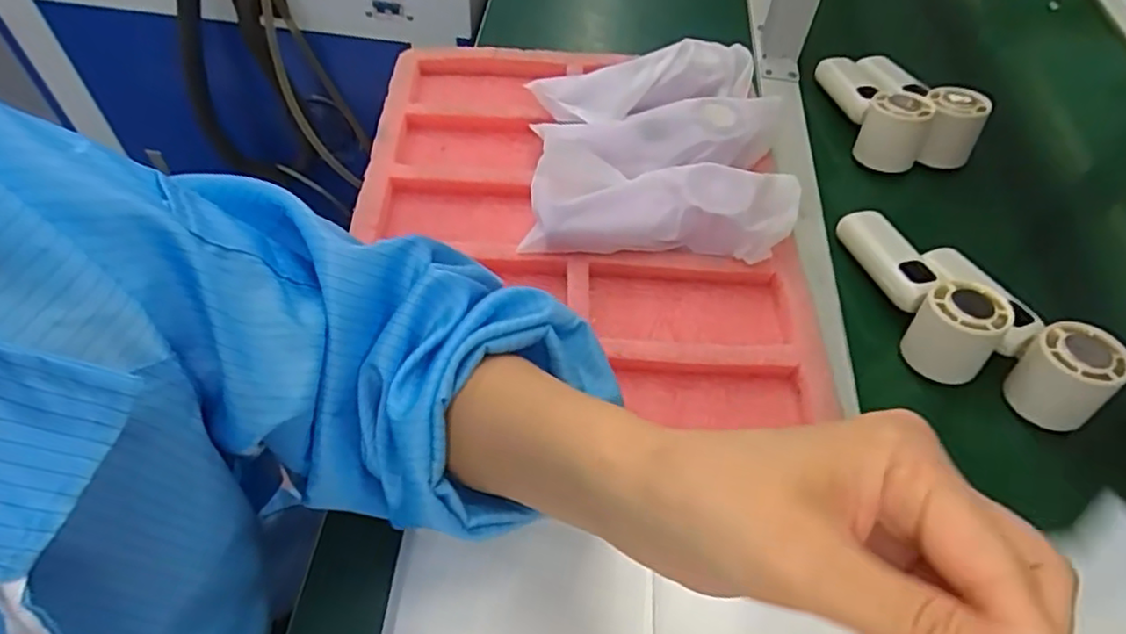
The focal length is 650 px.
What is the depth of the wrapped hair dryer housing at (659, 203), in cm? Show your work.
Edge pixels: (530, 197), (798, 210)
Real size ≈ 20.2 cm
Size in the image = √((798 − 530)² + (210 − 197)²) = 268 px
Depth = focal length × real size / size in the image = 650 × 20.2 / 268 = 49.0 cm
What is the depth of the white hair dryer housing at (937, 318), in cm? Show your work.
Edge pixels: (836, 231), (1003, 341)
Real size ≈ 15.2 cm
Size in the image = √((1003 − 836)² + (341 − 231)²) = 200 px
Depth = focal length × real size / size in the image = 650 × 15.2 / 200 = 49.4 cm
